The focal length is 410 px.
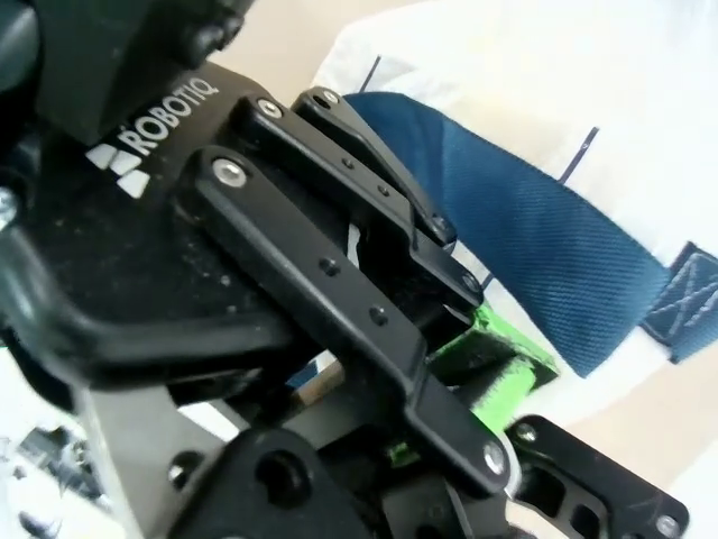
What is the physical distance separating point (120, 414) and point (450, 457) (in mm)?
57

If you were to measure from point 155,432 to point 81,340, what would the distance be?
0.058 ft

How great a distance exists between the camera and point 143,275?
60 millimetres

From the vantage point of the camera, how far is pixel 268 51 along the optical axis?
1.006 ft

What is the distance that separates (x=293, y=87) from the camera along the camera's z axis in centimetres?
31.6

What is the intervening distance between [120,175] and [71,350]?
3.7cm

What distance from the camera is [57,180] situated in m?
0.061

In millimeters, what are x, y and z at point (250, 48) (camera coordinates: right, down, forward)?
(-88, -200, 306)

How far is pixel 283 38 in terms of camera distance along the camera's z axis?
0.993ft

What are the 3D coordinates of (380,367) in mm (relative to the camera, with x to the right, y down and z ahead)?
(5, 15, 70)

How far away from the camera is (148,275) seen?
6.1 centimetres

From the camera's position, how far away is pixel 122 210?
0.220 ft

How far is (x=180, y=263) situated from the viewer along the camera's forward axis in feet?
0.213

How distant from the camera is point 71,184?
6.3 cm

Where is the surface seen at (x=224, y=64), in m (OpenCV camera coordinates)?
(-0.112, -0.190, 0.313)
